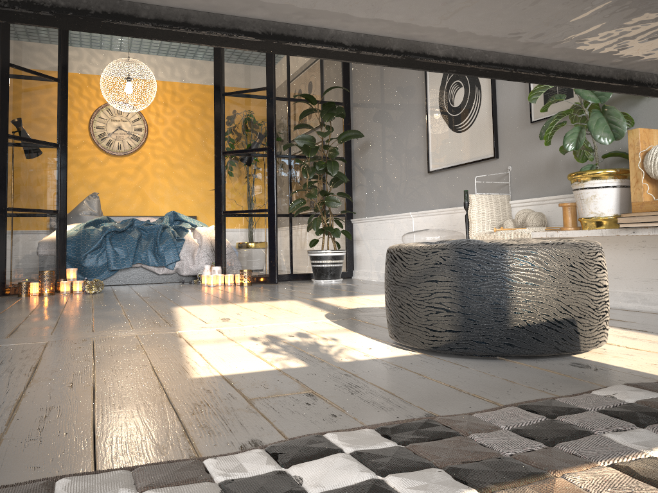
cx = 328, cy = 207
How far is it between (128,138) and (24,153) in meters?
3.14

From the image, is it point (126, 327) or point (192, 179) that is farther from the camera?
point (192, 179)

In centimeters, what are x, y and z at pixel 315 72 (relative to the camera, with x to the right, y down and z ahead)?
(-14, -137, 576)

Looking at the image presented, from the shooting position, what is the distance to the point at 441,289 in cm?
169

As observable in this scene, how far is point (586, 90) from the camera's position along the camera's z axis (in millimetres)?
2529

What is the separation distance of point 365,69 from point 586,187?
3254 mm

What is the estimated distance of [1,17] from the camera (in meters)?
0.25

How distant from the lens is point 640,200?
247cm

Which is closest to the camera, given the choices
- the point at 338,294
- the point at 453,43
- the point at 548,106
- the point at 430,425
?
the point at 453,43

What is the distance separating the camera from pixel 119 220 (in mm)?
7352

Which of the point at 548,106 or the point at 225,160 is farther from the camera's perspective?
the point at 225,160

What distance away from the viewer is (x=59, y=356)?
1.84m

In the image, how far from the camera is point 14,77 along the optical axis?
14.4ft

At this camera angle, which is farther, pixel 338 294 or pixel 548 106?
pixel 338 294

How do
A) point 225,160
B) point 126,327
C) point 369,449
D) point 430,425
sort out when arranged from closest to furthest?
point 369,449, point 430,425, point 126,327, point 225,160

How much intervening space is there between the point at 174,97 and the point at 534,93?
6.01 m

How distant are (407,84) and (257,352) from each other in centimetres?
345

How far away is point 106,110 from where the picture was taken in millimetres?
7431

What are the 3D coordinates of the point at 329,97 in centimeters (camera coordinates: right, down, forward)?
(0, -113, 580)

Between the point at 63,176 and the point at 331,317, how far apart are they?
3157 mm

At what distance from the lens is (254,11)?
27cm

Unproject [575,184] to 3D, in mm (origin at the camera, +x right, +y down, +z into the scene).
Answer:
(1177, -111, 2715)

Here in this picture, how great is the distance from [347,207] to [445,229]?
166cm
